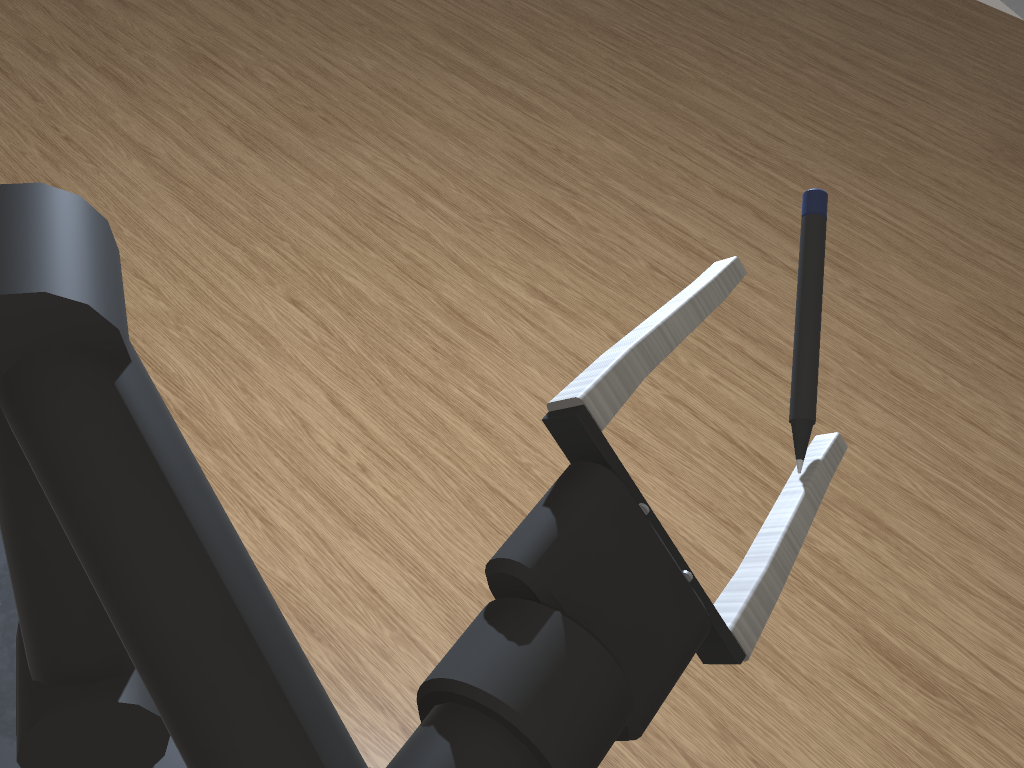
Point column 400, row 333 lies at roughly 260 centimeters from the camera.
Out of point column 131, row 751 and point column 66, row 368, the one further from the camera is point column 131, row 751.
Comparing how far point column 15, row 72 and the marker at column 808, row 320 are from the camera, the farther is point column 15, row 72.
In camera coordinates, point column 941, row 165 has a depth of 348 centimeters.
